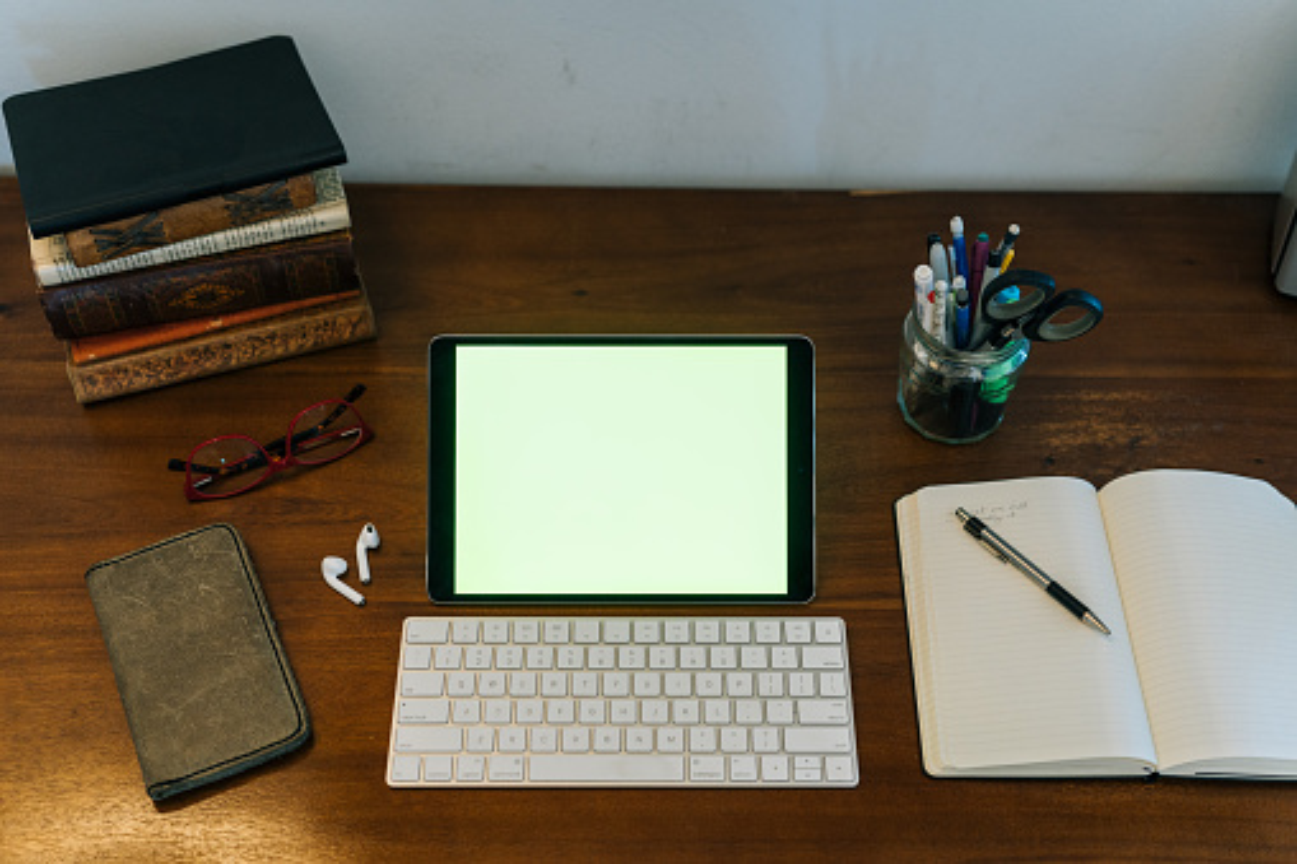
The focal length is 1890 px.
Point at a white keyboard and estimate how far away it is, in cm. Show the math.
Position in the image: (623, 704)
Opposite edges: (398, 704), (847, 704)
Apparent span = 847 − 398 = 449 px
Physical span ≈ 28.1 cm
Distance = focal length × physical span / apparent span = 1890 × 28.1 / 449 = 118.3 cm
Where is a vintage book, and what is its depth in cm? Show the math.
Position in the image: (205, 286)
Opposite edges: (47, 314), (355, 261)
Apparent span = √((355 − 47)² + (314 − 261)²) = 313 px
Physical span ≈ 20.9 cm
Distance = focal length × physical span / apparent span = 1890 × 20.9 / 313 = 126.2 cm
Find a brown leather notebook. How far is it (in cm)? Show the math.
Position in the image: (197, 661)
Opposite edges: (161, 541), (230, 773)
Apparent span = √((230 − 161)² + (773 − 541)²) = 242 px
Physical span ≈ 15.1 cm
Distance = focal length × physical span / apparent span = 1890 × 15.1 / 242 = 117.9 cm
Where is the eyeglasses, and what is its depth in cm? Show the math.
Position in the image: (276, 454)
Opposite edges: (184, 482), (360, 419)
Apparent span = √((360 − 184)² + (482 − 419)²) = 187 px
Physical span ≈ 12.7 cm
Distance = focal length × physical span / apparent span = 1890 × 12.7 / 187 = 128.4 cm
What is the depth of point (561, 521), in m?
1.229
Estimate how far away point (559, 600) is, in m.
1.220
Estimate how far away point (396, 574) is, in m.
1.235
